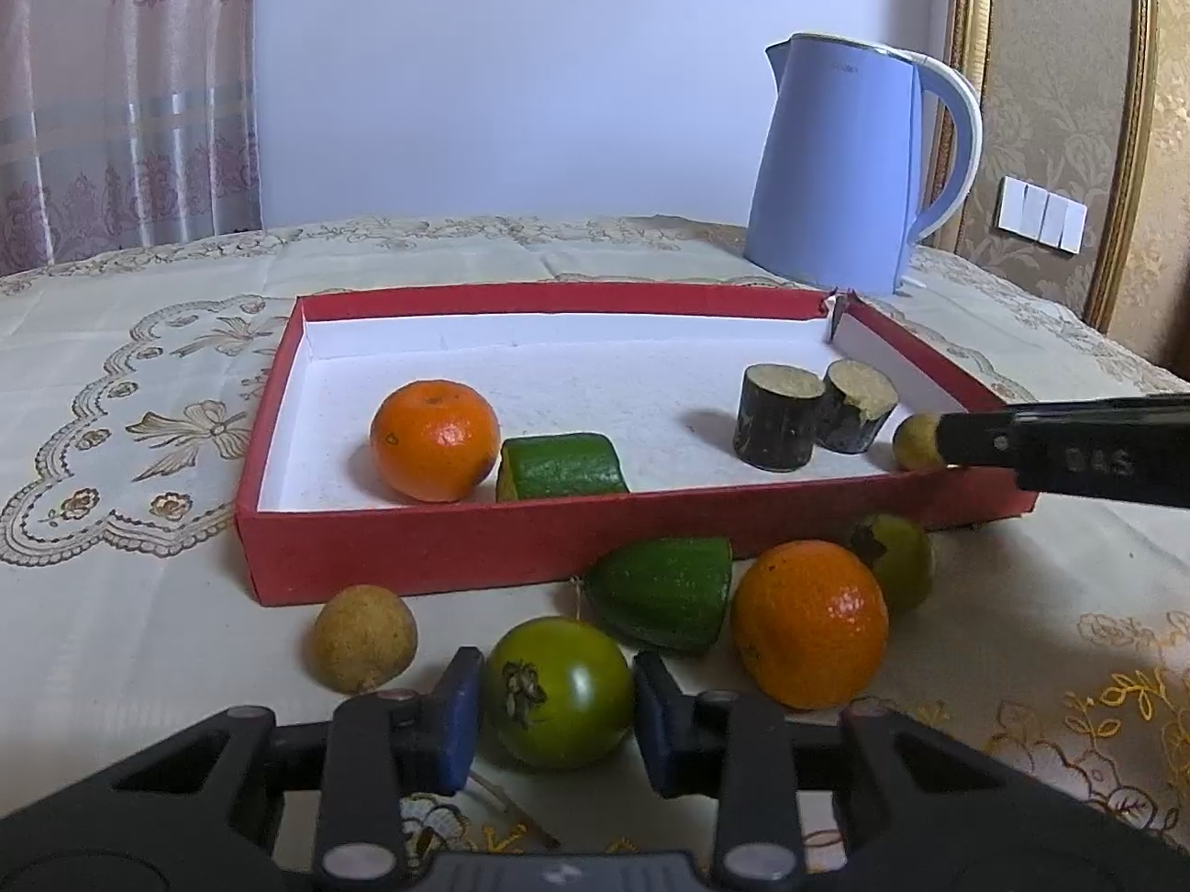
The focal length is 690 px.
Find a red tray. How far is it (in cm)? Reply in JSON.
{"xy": [415, 542], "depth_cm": 18.2}
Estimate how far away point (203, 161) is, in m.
1.06
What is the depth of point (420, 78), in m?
1.04
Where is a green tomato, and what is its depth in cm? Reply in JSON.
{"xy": [559, 690], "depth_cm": 13.1}
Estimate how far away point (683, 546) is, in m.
0.18
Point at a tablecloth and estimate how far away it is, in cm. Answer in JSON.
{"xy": [77, 563], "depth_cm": 19.1}
